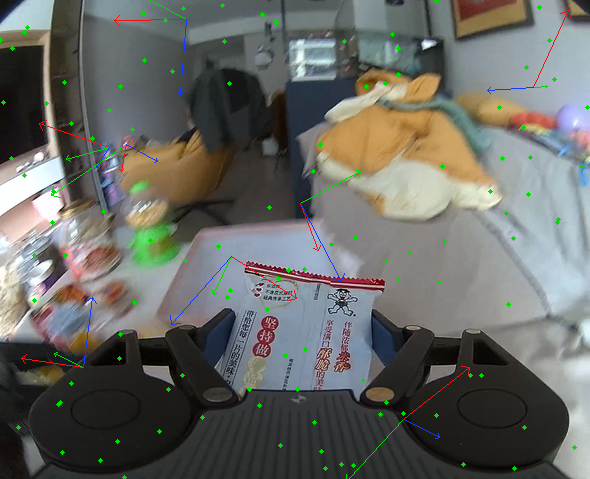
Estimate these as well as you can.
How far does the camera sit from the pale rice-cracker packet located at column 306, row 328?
11.9 centimetres
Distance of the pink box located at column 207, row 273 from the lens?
40.3 centimetres
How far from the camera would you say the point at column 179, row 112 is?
363.2 centimetres
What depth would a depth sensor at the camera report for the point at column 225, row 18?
330.6 centimetres
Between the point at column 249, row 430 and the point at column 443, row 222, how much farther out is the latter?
63.2 centimetres
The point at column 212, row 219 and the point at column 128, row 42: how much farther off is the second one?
29.0 centimetres
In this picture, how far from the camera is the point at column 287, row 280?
13.4 centimetres
